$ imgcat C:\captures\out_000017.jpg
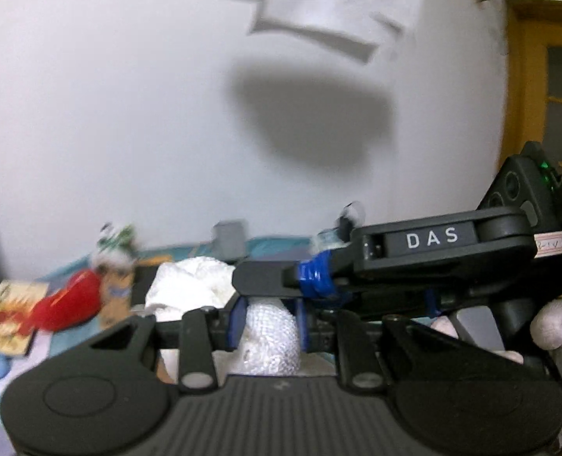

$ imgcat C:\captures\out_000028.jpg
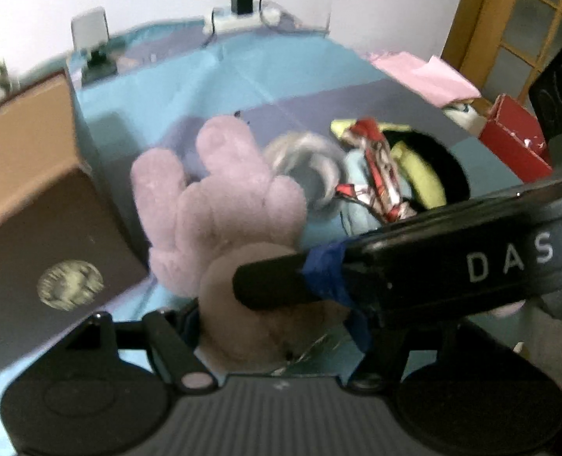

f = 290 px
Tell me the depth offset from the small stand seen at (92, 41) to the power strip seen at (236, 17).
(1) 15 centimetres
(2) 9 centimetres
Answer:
1
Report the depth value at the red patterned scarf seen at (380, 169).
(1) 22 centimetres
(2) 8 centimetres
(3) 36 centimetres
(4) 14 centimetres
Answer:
1
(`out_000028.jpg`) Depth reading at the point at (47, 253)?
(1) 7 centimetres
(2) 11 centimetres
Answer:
2
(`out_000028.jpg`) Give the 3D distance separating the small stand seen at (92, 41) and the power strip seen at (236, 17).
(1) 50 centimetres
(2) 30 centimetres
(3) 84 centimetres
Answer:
2
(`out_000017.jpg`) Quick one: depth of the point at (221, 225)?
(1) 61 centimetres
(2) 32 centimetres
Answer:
1
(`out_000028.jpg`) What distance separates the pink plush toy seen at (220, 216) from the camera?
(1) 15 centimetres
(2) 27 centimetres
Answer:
1
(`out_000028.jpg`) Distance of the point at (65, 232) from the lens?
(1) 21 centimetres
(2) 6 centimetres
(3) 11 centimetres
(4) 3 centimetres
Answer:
3
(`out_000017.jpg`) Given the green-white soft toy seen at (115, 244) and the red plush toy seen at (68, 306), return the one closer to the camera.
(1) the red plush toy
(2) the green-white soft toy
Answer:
1
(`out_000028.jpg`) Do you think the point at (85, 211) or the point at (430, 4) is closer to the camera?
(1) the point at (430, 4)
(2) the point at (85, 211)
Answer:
2
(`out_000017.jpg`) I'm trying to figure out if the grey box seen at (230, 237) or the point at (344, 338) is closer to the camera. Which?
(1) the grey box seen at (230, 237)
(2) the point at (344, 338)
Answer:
2
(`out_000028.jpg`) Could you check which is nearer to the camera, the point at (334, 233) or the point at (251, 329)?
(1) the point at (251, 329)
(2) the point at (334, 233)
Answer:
1
